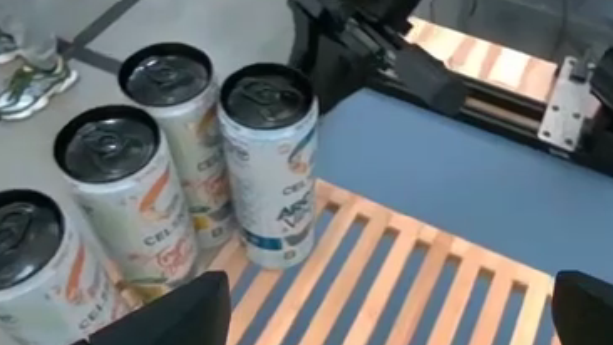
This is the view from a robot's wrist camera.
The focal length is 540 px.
Which way should I jog the tool to line it up with the can seen at <267, 111>, left or right? Tell me briefly. Left, I think.
Distance between end-effector fingertips and the pull-tab lid seen at <108, 143>? (Unit: inches) Tell me briefly. Estimated at 9.2 in.
How far away along the pointing direction is the can seen at <267, 111> from the gripper fingertips? (Unit: inches) Tell me briefly. 8.6 in or so.
